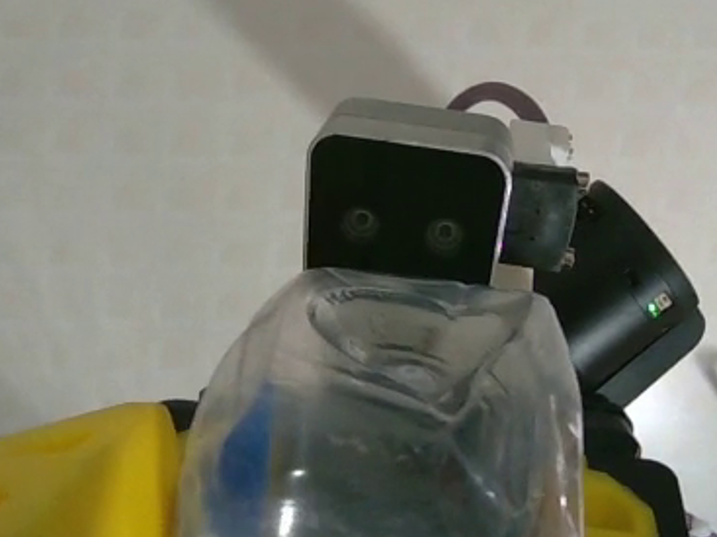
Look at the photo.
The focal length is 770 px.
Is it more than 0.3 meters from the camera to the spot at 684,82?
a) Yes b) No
a
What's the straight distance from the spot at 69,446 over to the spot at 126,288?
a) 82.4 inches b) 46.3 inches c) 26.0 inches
c
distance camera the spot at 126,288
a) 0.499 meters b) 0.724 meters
b
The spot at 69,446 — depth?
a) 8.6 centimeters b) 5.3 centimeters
a
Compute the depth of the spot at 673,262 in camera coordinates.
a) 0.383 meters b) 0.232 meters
b
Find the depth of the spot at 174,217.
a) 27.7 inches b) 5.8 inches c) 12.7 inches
a
